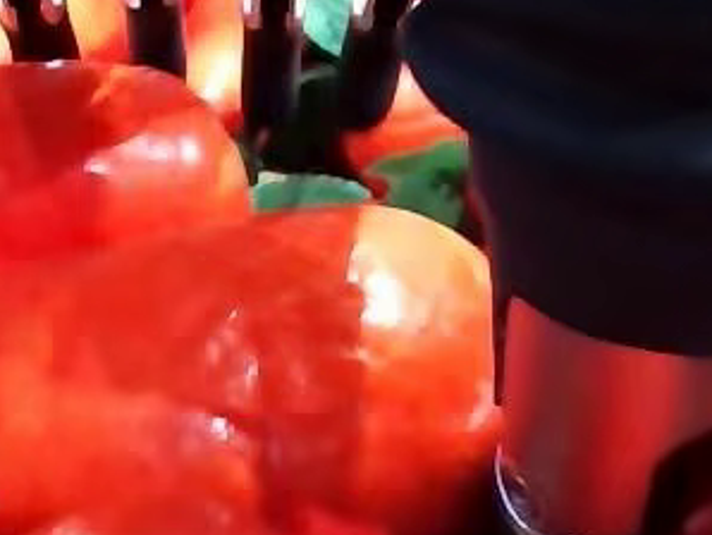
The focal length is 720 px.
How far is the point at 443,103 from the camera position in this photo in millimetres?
68

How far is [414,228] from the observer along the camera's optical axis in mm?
109

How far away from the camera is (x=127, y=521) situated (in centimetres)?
7.8

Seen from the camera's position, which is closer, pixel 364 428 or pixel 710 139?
pixel 710 139

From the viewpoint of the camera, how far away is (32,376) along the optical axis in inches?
3.43

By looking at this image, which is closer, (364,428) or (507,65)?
(507,65)

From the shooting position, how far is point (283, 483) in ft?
0.291

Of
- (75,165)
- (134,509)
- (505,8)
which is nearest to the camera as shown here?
(505,8)

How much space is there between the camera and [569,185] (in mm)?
64

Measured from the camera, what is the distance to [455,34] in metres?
0.063

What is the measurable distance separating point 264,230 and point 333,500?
0.040m

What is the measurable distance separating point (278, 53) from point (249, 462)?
3.73 inches

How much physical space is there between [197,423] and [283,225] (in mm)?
34

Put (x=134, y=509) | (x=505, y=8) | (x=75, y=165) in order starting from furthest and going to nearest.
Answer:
(x=75, y=165)
(x=134, y=509)
(x=505, y=8)

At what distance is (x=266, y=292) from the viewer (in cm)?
9.9

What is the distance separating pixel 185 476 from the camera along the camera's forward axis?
86 mm

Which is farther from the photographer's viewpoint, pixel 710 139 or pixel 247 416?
pixel 247 416

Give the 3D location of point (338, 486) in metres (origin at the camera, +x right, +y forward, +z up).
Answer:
(-0.003, 0.091, -0.027)

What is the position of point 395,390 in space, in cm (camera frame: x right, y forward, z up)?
(0.5, 9.5, -1.6)

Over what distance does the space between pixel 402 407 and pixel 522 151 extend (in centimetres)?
4.2

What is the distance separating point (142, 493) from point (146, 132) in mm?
61

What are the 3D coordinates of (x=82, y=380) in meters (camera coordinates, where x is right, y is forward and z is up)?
(-0.035, 0.088, -0.015)

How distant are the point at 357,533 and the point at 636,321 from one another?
42 mm
